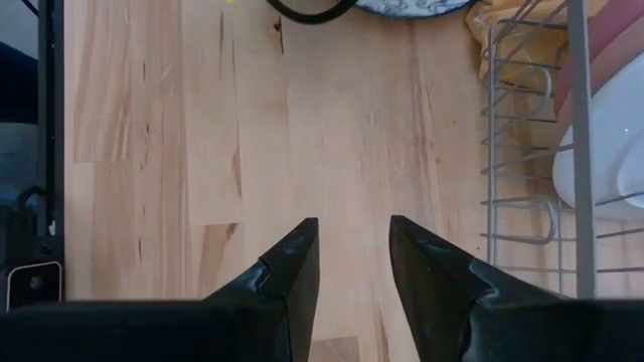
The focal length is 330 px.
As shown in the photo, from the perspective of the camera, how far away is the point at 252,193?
0.28 meters

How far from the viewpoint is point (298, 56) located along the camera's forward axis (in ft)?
0.97

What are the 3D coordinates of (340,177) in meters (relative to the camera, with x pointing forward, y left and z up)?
(0.288, -0.018, 0.003)

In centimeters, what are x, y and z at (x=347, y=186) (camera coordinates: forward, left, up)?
(28.8, -2.4, -0.5)

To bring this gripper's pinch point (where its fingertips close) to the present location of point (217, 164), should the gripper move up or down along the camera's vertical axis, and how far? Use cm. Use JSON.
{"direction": "up", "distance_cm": 3.2}

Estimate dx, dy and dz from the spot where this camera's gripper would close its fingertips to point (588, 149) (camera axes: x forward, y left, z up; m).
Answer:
(0.052, -0.123, 0.034)

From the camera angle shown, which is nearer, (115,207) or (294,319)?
(294,319)

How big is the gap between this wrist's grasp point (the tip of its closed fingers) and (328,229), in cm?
17.4

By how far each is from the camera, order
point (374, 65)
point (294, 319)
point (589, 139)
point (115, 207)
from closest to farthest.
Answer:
1. point (294, 319)
2. point (589, 139)
3. point (115, 207)
4. point (374, 65)

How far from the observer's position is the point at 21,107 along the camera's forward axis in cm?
26.8

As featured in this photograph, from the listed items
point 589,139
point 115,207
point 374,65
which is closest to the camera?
point 589,139

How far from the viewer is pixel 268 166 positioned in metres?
0.28

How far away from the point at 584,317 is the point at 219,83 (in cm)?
29.3

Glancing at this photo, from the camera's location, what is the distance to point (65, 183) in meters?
0.26

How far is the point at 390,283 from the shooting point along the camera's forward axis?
0.925 ft

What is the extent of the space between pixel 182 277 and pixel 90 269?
7.1 cm

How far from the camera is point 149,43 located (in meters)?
0.28

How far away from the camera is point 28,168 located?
26.0 cm

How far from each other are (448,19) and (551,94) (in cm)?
12.3

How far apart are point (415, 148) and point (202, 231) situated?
0.20 m

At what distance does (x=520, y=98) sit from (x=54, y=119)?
0.42m

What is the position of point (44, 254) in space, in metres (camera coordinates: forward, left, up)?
(0.244, 0.209, -0.056)

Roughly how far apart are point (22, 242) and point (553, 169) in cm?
42.2

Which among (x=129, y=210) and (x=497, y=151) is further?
(x=497, y=151)

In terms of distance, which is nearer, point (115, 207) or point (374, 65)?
point (115, 207)

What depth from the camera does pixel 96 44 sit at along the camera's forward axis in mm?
276

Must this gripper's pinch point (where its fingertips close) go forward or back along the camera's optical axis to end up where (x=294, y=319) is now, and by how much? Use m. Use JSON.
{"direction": "back", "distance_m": 0.038}
